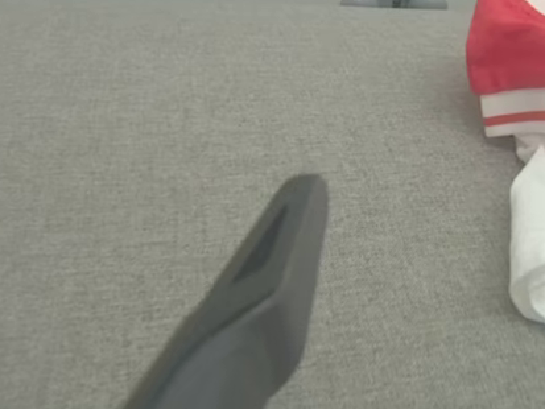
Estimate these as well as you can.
camera to pixel (488, 185) distance pls
(a) 451 mm (b) 230 mm
Answer: (b) 230 mm
camera to pixel (38, 191) distance pls
(a) 226 mm (b) 93 mm (c) 145 mm
Answer: (a) 226 mm
camera to pixel (512, 343) distance pls
(a) 94 mm (b) 182 mm
Answer: (b) 182 mm
camera to pixel (408, 65) distance pls
(a) 155 mm (b) 297 mm
Answer: (b) 297 mm
